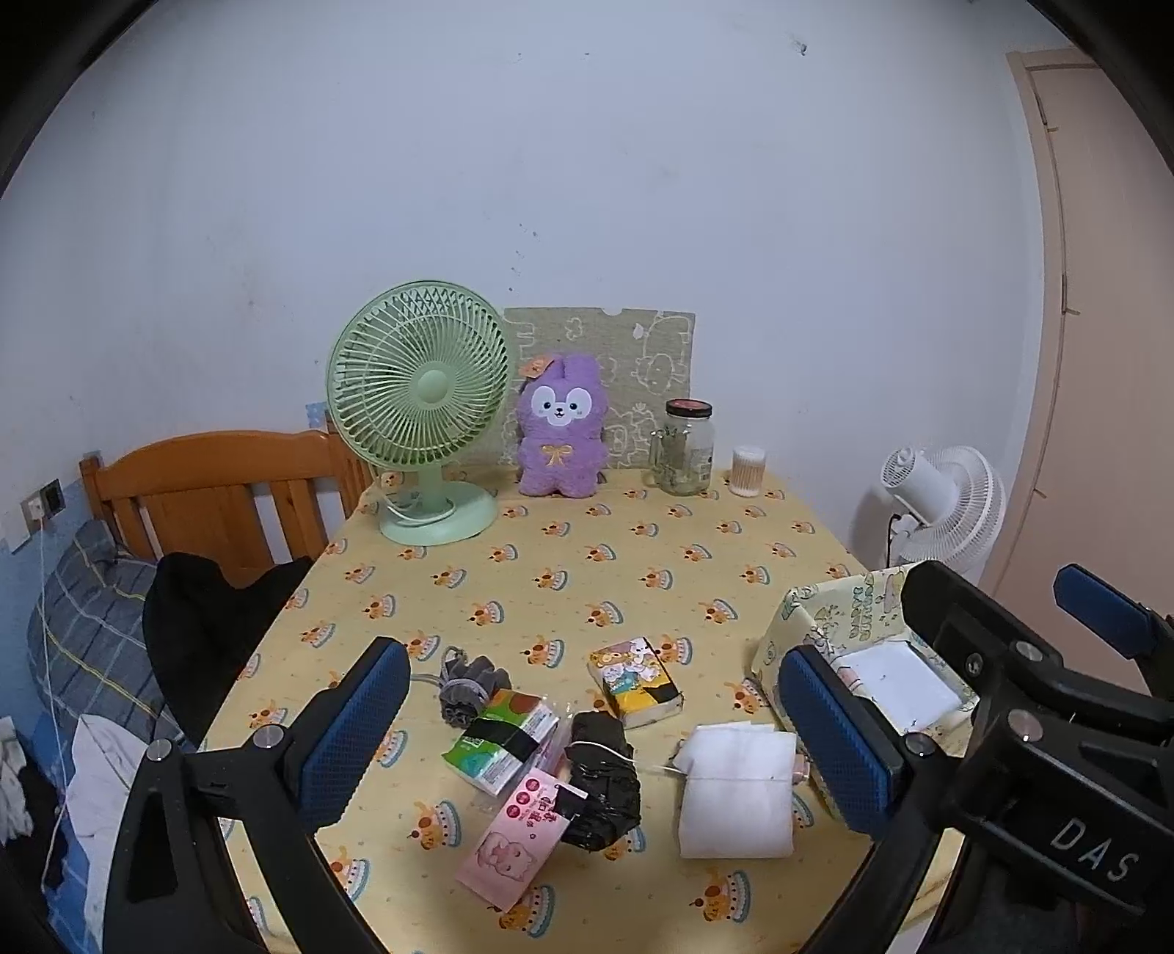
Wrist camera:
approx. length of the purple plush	218 mm
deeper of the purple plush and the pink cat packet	the purple plush
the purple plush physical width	124 mm
